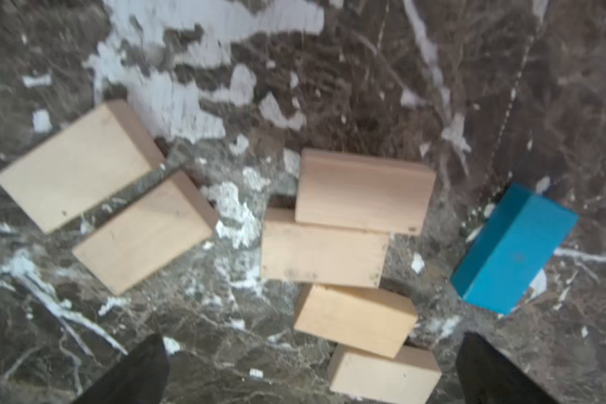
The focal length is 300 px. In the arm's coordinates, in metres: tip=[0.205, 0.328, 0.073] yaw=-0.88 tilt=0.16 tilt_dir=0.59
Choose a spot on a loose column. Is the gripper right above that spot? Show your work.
Loose column: at (324, 254)
Spot straight below the gripper: (311, 260)
Gap right in the image ≈ 0.007 m
Gap up in the image ≈ 0.003 m
Image right, in the arm's axes = (cos(yaw), sin(yaw)) = (cos(-0.88), sin(-0.88)) = (0.637, -0.771)
Image up, in the arm's axes = (-sin(yaw), cos(yaw)) = (0.771, 0.637)
Move = gap right × image right + gap up × image up = 0.007 × (0.637, -0.771) + 0.003 × (0.771, 0.637) = (0.007, -0.003) m
Goal = tip + move = (0.205, 0.328) + (0.007, -0.003) = (0.212, 0.325) m
Distance to move = √(0.007² + (-0.003)²) = 0.008 m
Lined up (within 0.02 m)? 0.008 < 0.02, so yes
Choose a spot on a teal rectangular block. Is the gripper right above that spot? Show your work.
Teal rectangular block: at (513, 249)
Spot straight below the gripper: (311, 260)
Gap right in the image ≈ 0.098 m
Gap up in the image ≈ 0.004 m
Image right, in the arm's axes = (cos(yaw), sin(yaw)) = (cos(-0.88), sin(-0.88)) = (0.637, -0.771)
Image up, in the arm's axes = (-sin(yaw), cos(yaw)) = (0.771, 0.637)
Move = gap right × image right + gap up × image up = 0.098 × (0.637, -0.771) + 0.004 × (0.771, 0.637) = (0.066, -0.073) m
Goal = tip + move = (0.205, 0.328) + (0.066, -0.073) = (0.271, 0.255) m
Distance to move = √(0.066² + (-0.073)²) = 0.098 m
Lined up (within 0.02 m)? 0.098 ≥ 0.02, so no
